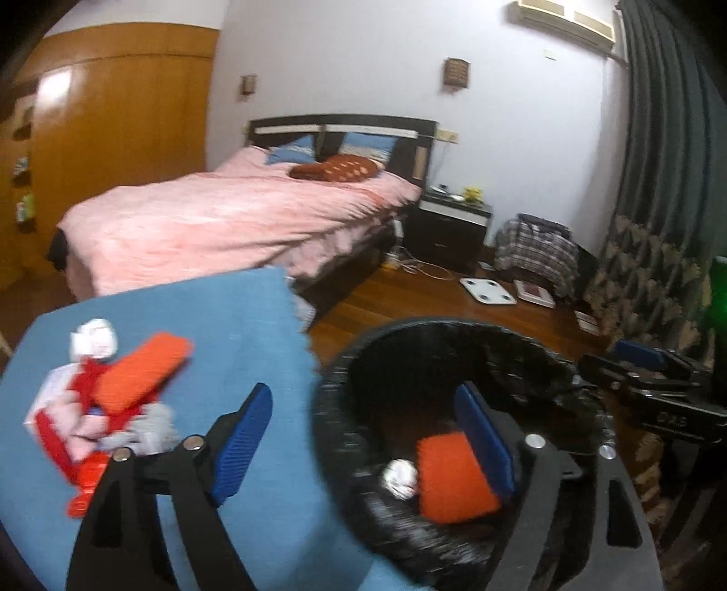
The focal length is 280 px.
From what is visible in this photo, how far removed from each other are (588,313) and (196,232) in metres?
2.280

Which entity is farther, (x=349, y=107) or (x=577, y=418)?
(x=349, y=107)

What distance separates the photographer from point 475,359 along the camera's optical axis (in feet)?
1.274

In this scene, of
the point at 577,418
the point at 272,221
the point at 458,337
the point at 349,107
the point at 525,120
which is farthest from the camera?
the point at 349,107

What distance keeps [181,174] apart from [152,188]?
181.7 cm

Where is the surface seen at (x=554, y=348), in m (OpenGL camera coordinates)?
(0.996, -0.200, -1.197)

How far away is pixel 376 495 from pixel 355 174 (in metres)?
1.694

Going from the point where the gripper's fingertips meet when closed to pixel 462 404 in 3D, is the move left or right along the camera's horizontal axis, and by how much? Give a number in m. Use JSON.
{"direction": "right", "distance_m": 0.041}

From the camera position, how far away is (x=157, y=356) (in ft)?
0.788

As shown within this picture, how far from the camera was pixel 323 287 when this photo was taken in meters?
1.122

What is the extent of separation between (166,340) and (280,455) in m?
0.189

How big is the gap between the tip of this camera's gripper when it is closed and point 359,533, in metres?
0.123

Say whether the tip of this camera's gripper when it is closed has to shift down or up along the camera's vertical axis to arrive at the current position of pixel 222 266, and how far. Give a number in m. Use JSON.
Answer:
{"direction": "up", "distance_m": 0.146}

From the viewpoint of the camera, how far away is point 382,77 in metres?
1.663

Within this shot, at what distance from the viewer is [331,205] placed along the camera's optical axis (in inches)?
41.88

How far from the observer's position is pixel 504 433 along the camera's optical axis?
76mm

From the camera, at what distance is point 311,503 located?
176 mm

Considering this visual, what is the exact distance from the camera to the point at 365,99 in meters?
1.813

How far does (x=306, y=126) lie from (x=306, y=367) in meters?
2.492

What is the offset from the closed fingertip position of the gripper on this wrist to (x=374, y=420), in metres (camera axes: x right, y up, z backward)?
(0.014, -0.102, -0.198)

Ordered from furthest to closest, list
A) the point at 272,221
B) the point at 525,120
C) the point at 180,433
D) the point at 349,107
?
the point at 349,107, the point at 525,120, the point at 272,221, the point at 180,433

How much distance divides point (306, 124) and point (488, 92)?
62.10 inches

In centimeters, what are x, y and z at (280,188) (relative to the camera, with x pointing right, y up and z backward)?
(-37.9, 55.4, -115.0)

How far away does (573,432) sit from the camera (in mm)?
238

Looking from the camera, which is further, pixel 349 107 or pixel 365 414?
pixel 349 107

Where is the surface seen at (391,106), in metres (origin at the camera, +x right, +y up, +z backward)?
(0.222, 1.613, -1.773)

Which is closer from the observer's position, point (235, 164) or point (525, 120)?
point (525, 120)
